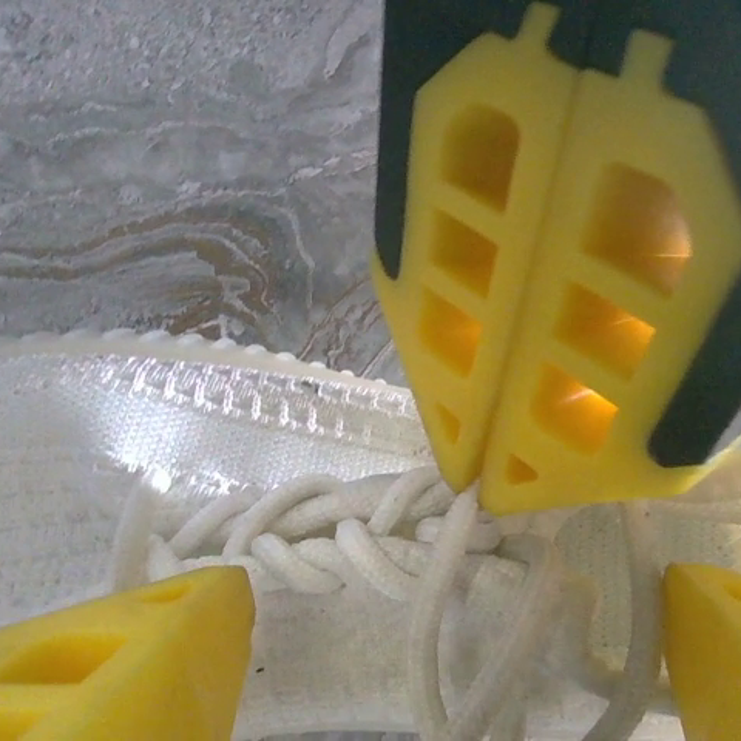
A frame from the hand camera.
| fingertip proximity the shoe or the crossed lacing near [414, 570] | the crossed lacing |
